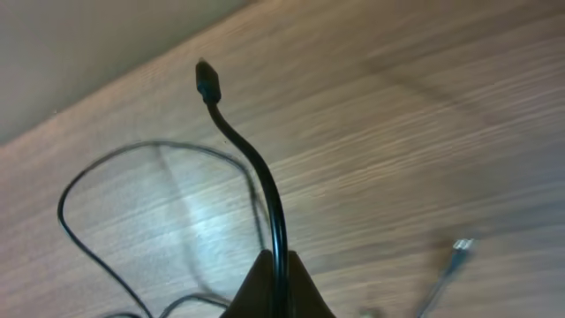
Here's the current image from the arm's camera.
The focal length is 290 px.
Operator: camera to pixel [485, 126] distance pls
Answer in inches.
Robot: 7.4 inches
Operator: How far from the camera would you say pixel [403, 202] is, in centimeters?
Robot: 20.1 centimeters
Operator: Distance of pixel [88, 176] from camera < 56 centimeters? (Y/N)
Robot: Y
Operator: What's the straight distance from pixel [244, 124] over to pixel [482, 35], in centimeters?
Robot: 18.4 centimeters
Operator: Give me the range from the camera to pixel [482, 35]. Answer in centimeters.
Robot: 19.3 centimeters
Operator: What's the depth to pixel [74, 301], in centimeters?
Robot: 28.9 centimeters
